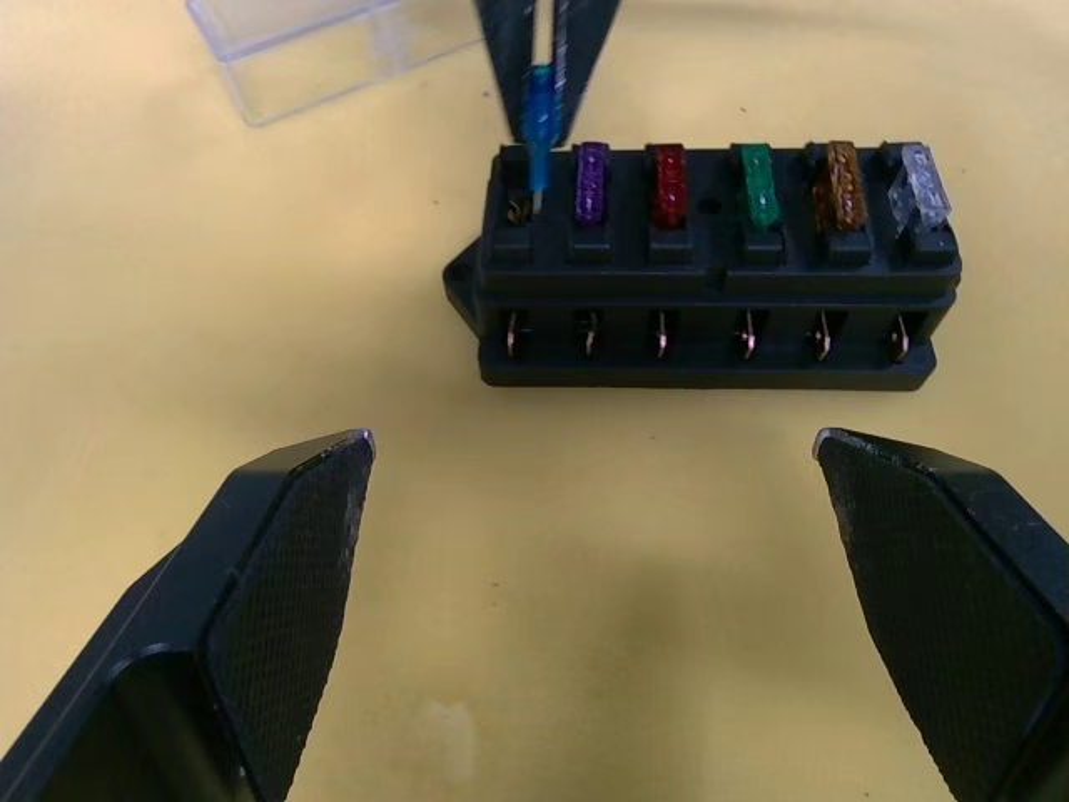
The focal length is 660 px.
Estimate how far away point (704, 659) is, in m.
0.111
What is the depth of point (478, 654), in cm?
11.6
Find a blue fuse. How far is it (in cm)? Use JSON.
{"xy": [540, 109], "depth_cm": 11.0}
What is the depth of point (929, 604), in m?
0.073
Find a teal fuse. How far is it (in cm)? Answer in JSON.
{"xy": [759, 182], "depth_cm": 12.3}
